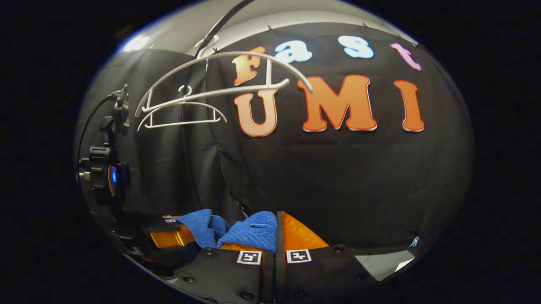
[request] What depth would a depth sensor at the camera report for the surface at (355, 207)? Round it. Reply in plain English.
[reply] The z-distance from the camera to the surface at (355, 207) is 63 centimeters.
[request] What is the Euclidean distance between the surface at (285, 226) and the surface at (321, 191)? Round it. Reply in plain English.
[reply] The direct distance between the surface at (285, 226) and the surface at (321, 191) works out to 68 centimeters.
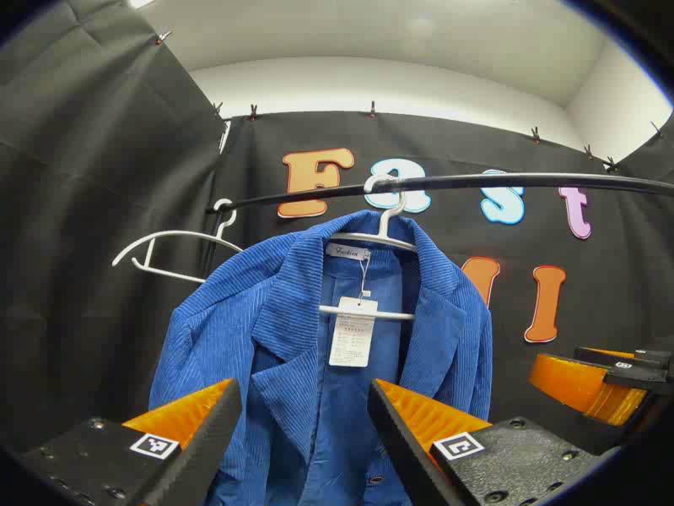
[request] What depth would a depth sensor at the camera report for the paper tag near (353, 331)? Round it. Reply in plain English.
[reply] The z-distance from the camera to the paper tag near (353, 331) is 29 centimeters.
[request] What is the Euclidean distance between the black metal rail near (445, 184) and the surface at (286, 258)? Round it. Reply in plain English.
[reply] The direct distance between the black metal rail near (445, 184) and the surface at (286, 258) works out to 20 centimeters.
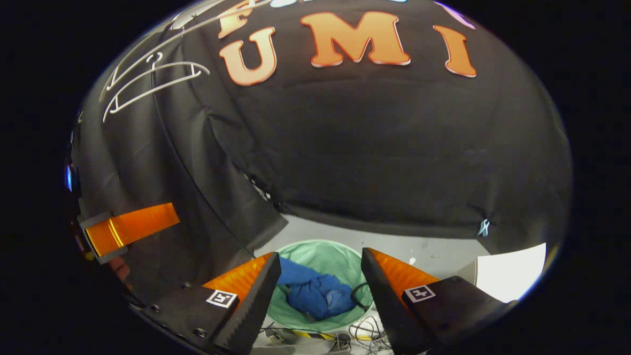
[request] What depth would a depth sensor at the camera report for the surface at (271, 112)? Round it. Reply in plain English.
[reply] The z-distance from the camera to the surface at (271, 112) is 73 centimeters.
[request] What is the Euclidean distance between the hamper near (336, 252) and the surface at (228, 241)? Round it. Reply in plain English.
[reply] The direct distance between the hamper near (336, 252) and the surface at (228, 241) works out to 74 centimeters.
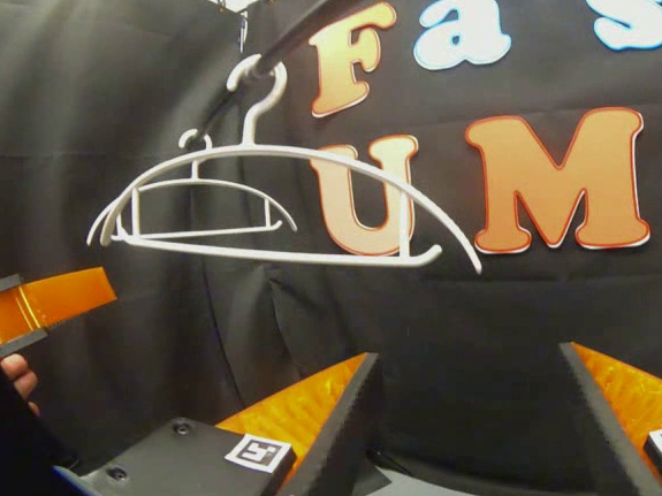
[request] What depth would a depth sensor at the camera report for the surface at (259, 37)? Round it. Reply in plain English.
[reply] The z-distance from the camera to the surface at (259, 37) is 109 centimeters.
[request] What is the Euclidean distance between the surface at (273, 349) and the surface at (404, 138)? Round it. Reply in plain English.
[reply] The direct distance between the surface at (273, 349) and the surface at (404, 138) works out to 88 centimeters.
